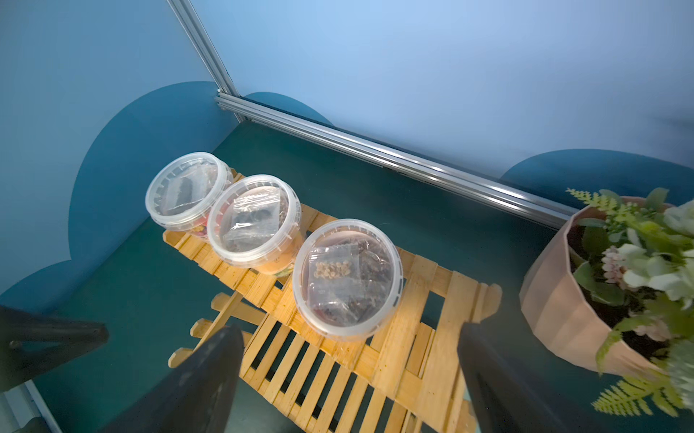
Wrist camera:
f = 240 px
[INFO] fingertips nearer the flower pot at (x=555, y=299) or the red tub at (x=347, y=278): the red tub
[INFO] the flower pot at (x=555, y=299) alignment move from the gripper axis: right: 269 mm; down: 160 mm
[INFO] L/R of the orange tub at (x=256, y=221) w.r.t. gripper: left
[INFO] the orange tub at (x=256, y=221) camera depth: 185 mm
